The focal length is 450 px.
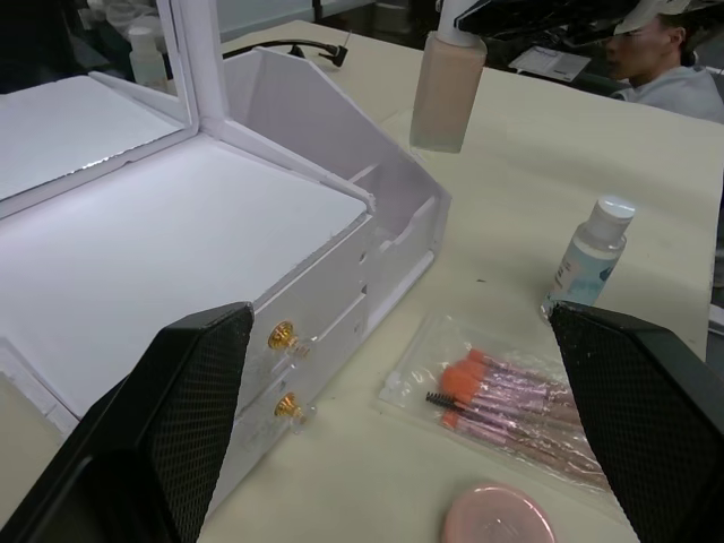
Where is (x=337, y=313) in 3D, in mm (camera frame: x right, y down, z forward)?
(-12, 24, 243)

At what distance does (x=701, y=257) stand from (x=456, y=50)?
30.7 cm

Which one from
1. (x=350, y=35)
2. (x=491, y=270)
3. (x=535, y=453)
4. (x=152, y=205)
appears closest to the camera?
(x=152, y=205)

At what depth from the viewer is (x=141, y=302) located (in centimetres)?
17.0

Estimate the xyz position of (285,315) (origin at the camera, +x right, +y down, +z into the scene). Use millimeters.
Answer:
(-32, 20, 194)

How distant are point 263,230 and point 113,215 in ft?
0.239

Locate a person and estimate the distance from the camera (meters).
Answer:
[666,57], 0.966 meters

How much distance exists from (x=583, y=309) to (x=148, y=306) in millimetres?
149

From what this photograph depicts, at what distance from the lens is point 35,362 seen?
146 millimetres

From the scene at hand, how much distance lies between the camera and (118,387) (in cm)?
6.5

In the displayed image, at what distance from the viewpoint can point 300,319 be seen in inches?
8.16

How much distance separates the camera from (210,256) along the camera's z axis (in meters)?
0.192

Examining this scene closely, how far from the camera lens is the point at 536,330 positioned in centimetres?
32.2

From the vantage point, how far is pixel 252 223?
0.211m

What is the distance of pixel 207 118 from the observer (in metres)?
0.263

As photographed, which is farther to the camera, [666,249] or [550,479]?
[666,249]

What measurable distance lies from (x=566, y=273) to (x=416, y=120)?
0.144m

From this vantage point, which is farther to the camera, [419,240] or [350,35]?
[350,35]
